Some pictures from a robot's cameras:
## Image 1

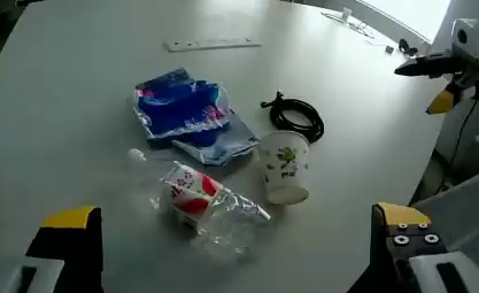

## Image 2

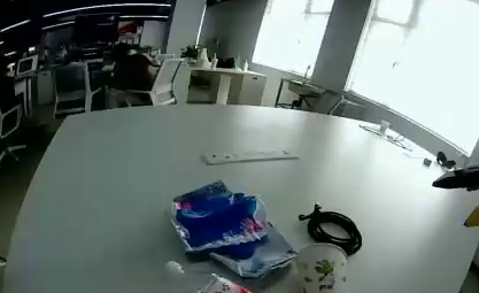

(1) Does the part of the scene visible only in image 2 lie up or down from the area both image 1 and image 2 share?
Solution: Up
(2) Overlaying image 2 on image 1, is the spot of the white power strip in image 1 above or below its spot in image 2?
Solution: Above
